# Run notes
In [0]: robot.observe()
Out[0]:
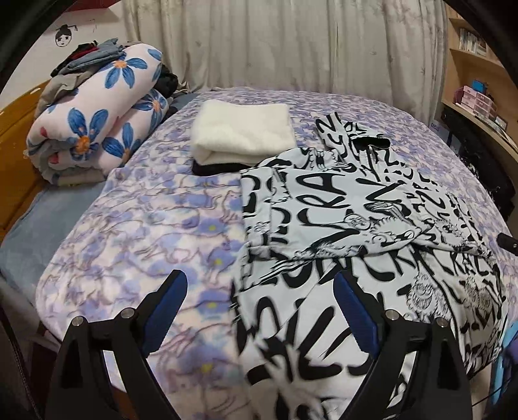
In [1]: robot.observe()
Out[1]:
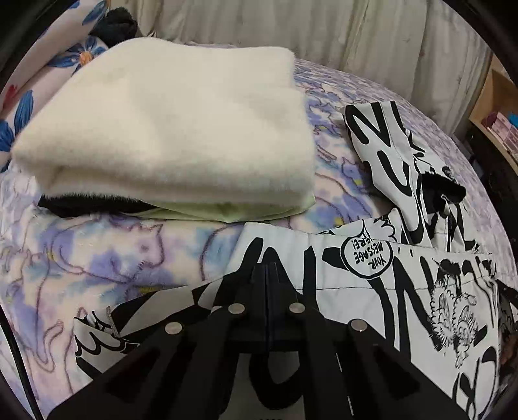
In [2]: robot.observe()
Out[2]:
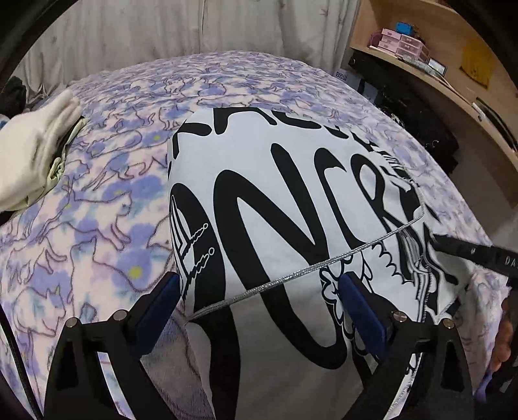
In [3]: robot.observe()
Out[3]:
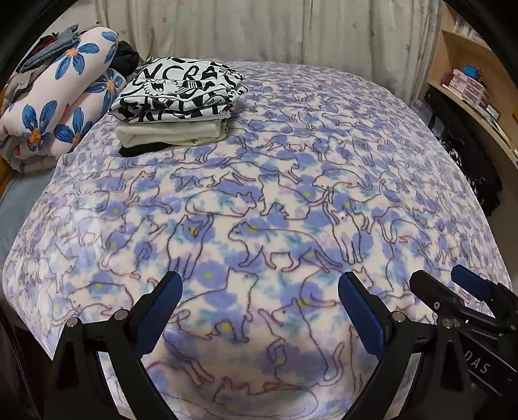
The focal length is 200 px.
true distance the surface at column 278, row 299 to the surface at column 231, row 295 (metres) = 0.059
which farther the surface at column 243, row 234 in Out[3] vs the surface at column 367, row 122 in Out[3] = surface at column 367, row 122 in Out[3]
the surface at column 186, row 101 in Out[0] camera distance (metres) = 1.031
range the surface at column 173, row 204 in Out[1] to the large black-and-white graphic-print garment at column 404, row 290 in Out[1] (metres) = 0.193
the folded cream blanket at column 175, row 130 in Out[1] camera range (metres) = 0.112
